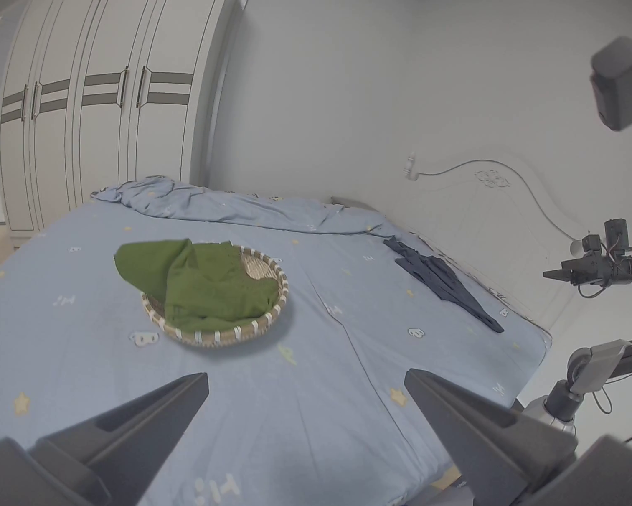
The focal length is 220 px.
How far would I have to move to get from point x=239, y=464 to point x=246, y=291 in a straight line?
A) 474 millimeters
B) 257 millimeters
B
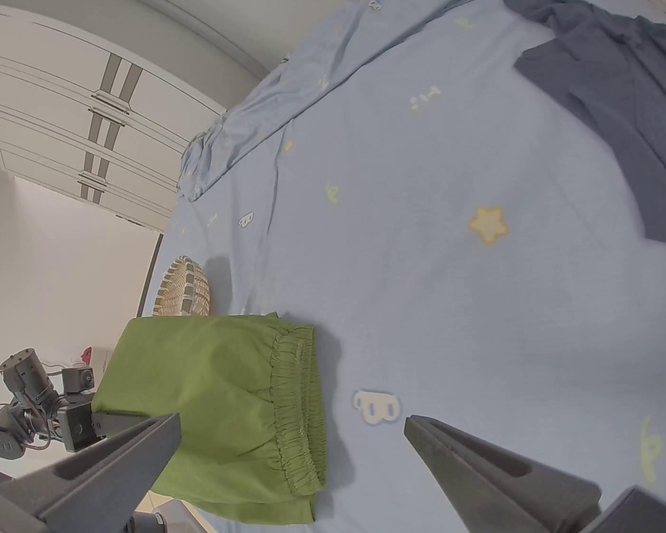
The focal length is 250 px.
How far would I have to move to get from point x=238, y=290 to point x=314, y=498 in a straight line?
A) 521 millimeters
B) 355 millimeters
B
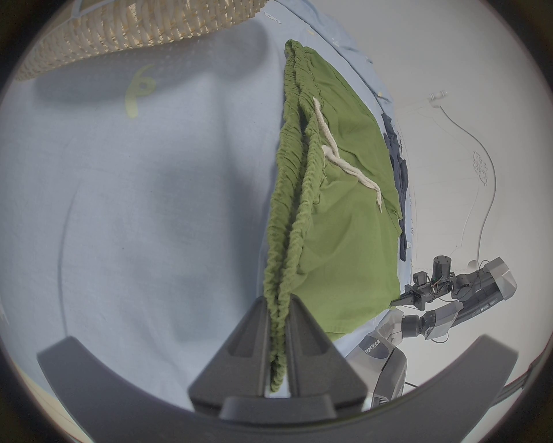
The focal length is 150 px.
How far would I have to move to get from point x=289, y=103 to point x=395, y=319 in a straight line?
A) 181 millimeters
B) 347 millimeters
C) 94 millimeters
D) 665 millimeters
D
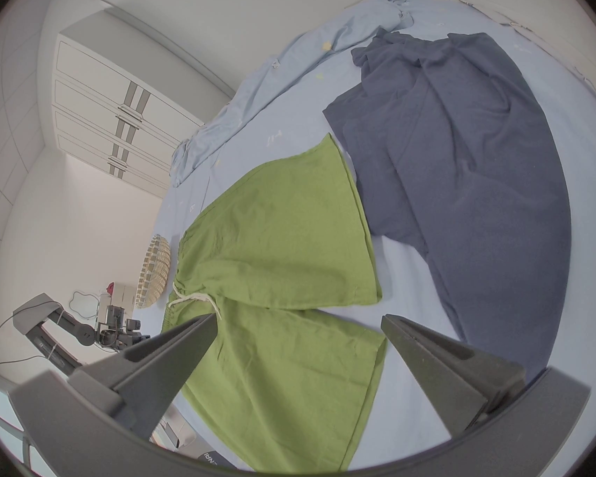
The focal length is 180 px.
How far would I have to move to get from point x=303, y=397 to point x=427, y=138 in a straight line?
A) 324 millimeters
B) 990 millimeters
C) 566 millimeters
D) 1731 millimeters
A
